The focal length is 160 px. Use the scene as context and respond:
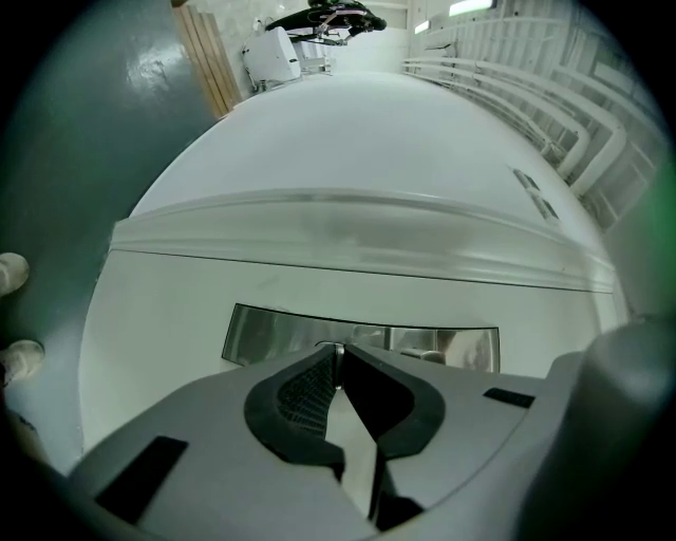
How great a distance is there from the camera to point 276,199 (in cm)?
21.0

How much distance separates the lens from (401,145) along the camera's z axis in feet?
0.946

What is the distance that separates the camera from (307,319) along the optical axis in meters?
0.160

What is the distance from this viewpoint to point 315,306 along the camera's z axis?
16.8 cm

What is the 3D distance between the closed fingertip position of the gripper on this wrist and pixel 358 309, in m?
0.057

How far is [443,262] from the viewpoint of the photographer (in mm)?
176

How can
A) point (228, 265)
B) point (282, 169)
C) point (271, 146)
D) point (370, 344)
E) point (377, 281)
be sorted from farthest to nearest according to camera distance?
point (271, 146) > point (282, 169) > point (228, 265) > point (377, 281) > point (370, 344)

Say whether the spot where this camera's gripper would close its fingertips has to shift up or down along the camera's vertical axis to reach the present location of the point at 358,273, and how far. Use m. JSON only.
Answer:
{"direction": "up", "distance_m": 0.048}

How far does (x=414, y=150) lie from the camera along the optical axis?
0.280m

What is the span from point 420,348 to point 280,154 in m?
0.424

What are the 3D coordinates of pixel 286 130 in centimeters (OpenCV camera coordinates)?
(-14.1, -38.5, 35.3)

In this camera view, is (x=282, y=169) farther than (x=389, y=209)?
Yes

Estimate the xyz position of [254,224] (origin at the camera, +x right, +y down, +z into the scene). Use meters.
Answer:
(-0.118, -0.062, 0.206)

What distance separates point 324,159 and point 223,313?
31.2 cm

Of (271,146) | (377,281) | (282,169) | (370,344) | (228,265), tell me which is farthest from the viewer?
(271,146)

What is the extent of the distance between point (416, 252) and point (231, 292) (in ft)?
0.780

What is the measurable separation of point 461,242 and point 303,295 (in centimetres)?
20.8

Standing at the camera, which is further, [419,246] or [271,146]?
[271,146]

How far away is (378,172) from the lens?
0.245 m

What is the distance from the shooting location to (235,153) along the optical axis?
0.341 meters

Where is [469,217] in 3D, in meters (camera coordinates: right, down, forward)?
(0.182, -0.071, 0.178)

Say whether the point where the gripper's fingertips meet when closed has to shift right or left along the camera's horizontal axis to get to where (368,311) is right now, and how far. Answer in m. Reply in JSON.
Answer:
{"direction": "right", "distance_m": 0.024}

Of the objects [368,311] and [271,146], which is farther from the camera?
[271,146]

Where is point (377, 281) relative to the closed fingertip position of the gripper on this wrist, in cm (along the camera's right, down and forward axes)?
(3.7, -3.8, 6.6)

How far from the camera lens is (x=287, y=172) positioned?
26.0cm

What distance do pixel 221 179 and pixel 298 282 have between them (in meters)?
0.318

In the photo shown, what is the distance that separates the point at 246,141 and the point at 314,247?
18.26 inches
